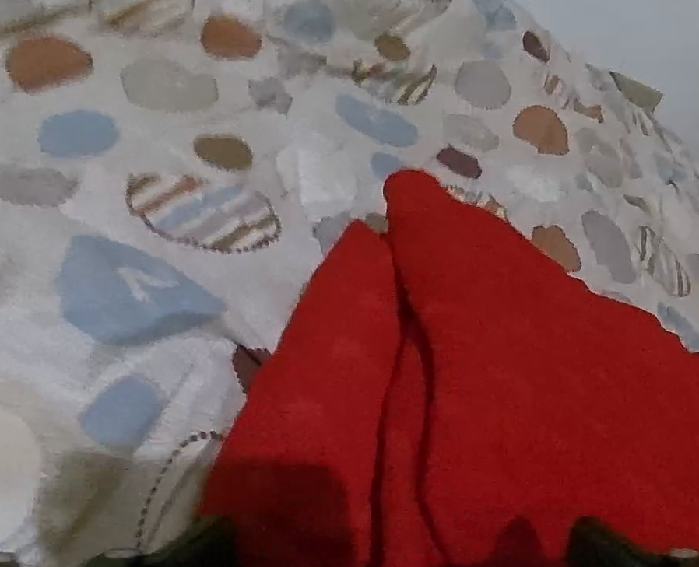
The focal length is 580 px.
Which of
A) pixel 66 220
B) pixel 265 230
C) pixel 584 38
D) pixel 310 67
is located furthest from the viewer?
pixel 584 38

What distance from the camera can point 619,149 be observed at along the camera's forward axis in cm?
59.0

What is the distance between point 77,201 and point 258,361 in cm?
12.4

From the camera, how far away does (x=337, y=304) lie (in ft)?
0.782

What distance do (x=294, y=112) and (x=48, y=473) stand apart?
30.4 cm

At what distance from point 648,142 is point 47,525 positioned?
738 mm

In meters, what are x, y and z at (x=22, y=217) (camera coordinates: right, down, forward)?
(-0.142, -0.034, 0.223)

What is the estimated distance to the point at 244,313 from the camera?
242 millimetres

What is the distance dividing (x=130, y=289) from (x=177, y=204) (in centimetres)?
7.6

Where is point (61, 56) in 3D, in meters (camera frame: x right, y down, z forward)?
(-0.197, -0.163, 0.341)

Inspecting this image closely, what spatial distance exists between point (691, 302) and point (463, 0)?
396mm

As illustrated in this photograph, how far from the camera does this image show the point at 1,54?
1.032 feet

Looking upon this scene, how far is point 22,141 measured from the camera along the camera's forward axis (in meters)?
0.288

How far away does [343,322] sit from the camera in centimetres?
23.1

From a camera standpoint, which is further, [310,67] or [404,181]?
[310,67]

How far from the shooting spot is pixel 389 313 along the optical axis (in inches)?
9.38

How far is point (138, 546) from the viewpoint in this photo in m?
0.167

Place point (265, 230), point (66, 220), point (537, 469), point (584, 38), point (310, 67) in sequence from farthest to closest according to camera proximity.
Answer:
point (584, 38) > point (310, 67) > point (265, 230) > point (66, 220) > point (537, 469)

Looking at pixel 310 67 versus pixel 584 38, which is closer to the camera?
pixel 310 67

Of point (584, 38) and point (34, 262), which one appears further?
point (584, 38)

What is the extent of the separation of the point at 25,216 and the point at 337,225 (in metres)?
0.175

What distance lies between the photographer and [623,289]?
0.426 metres

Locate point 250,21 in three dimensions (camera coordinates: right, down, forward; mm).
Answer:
(-87, -227, 456)
